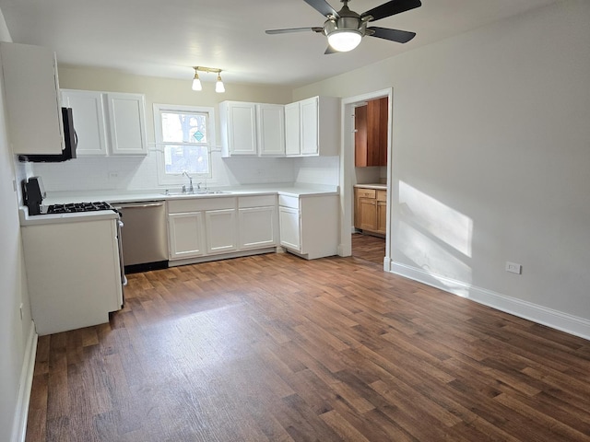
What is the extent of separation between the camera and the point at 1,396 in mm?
1562

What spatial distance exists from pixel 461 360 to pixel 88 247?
116 inches

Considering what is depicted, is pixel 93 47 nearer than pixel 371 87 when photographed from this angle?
Yes

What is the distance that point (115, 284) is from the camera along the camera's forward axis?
3.28 m

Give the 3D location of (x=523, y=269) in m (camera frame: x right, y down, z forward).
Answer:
(1.92, 0.41, 3.23)

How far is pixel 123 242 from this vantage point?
4.58 metres

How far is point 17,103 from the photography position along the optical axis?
285 cm

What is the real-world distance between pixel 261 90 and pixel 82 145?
269 cm

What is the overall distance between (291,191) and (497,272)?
2.80 meters

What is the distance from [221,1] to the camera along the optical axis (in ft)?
8.91

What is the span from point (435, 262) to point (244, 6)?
9.79ft

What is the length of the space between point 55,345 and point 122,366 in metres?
0.71

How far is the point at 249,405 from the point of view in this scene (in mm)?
2121

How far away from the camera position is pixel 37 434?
1914 millimetres

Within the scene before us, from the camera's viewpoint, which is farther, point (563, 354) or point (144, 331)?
point (144, 331)

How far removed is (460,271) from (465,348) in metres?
1.20

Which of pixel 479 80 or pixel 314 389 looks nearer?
pixel 314 389

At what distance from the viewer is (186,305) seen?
3639 millimetres

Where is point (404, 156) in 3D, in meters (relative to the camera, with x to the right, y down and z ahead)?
(1.21, -0.72, 4.27)

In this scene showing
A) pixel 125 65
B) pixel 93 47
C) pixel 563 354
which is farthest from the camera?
pixel 125 65

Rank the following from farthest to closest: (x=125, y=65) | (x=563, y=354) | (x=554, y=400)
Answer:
(x=125, y=65) > (x=563, y=354) > (x=554, y=400)

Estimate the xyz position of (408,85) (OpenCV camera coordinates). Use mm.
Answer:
(1217, -1454, 4105)

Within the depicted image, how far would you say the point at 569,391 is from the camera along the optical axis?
2.20 m
